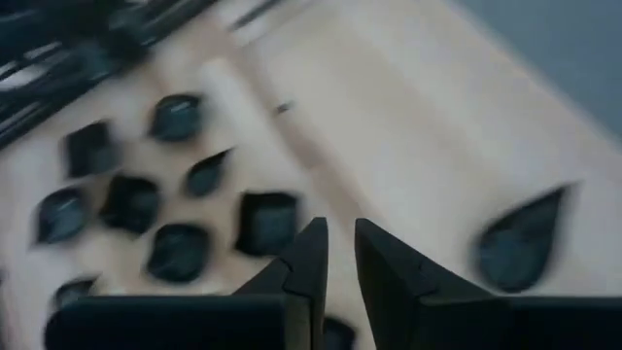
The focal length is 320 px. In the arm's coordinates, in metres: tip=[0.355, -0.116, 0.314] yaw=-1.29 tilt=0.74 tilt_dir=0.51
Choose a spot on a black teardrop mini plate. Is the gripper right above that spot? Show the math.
Black teardrop mini plate: pixel (180, 249)
Where the gripper would land: (363, 267)
Offset right in the picture ≈ -0.248 m
Offset up in the picture ≈ 0.034 m
Picture right, in the arm's axes = (cos(yaw), sin(yaw)) = (cos(-1.29), sin(-1.29)) = (0.277, -0.961)
Picture up, in the arm's axes = (-sin(yaw), cos(yaw)) = (0.961, 0.277)
Move = offset right * picture right + offset up * picture up = -0.248 * (0.277, -0.961) + 0.034 * (0.961, 0.277) = (-0.036, 0.248) m
Goal = tip + move = (0.355, -0.116) + (-0.036, 0.248) = (0.319, 0.132) m
Length of the move = sqrt((-0.036)^2 + 0.248^2) = 0.251 m
Lined up (within 0.02 m)? 0.251 >= 0.02, so no
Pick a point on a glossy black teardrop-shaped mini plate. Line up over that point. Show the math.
Glossy black teardrop-shaped mini plate: pixel (517, 239)
Where the gripper would land: (363, 267)
Offset right in the picture ≈ 0.115 m
Offset up in the picture ≈ 0.017 m
Picture right, in the arm's axes = (cos(yaw), sin(yaw)) = (cos(-1.29), sin(-1.29)) = (0.277, -0.961)
Picture up, in the arm's axes = (-sin(yaw), cos(yaw)) = (0.961, 0.277)
Move = offset right * picture right + offset up * picture up = 0.115 * (0.277, -0.961) + 0.017 * (0.961, 0.277) = (0.048, -0.106) m
Goal = tip + move = (0.355, -0.116) + (0.048, -0.106) = (0.403, -0.222) m
Length of the move = sqrt(0.048^2 + (-0.106)^2) = 0.116 m
Lined up already (within 0.02 m)? 0.116 >= 0.02, so no
